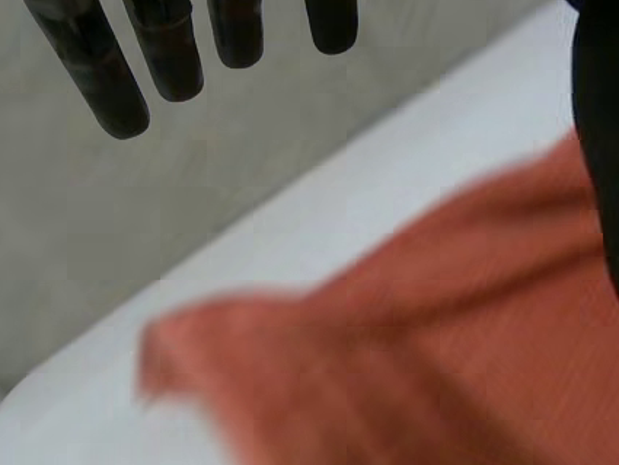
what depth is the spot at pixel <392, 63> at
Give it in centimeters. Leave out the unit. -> 73.1
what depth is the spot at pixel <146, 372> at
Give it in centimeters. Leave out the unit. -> 38.8
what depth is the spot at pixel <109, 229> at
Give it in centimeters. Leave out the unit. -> 68.5
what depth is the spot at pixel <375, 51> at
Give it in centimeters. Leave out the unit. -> 72.2
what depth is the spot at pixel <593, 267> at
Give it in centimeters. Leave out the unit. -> 27.5
